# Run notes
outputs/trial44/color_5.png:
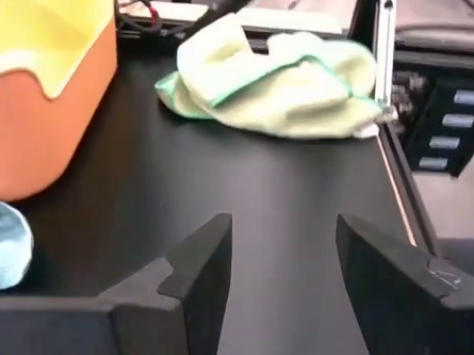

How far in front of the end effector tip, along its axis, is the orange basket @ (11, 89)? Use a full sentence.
Ignoring sideways offset, the orange basket @ (11, 89) is ahead of the fingertips along the approach axis by 122 mm.
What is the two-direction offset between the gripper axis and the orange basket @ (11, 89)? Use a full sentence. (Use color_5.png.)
Lining the jaws up with the orange basket @ (11, 89) requires a translation of 163 mm to the left and 28 mm up.
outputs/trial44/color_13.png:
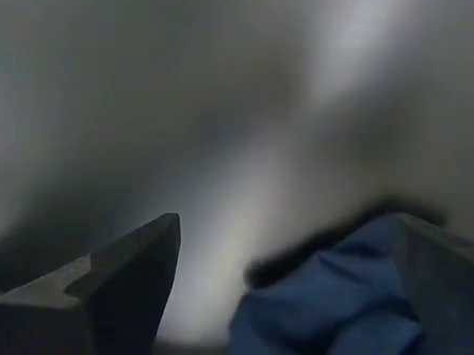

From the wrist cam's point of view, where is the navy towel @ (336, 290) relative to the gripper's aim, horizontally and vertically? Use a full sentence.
To point right at the navy towel @ (336, 290), I need to shift 30 mm to the right and 59 mm down.
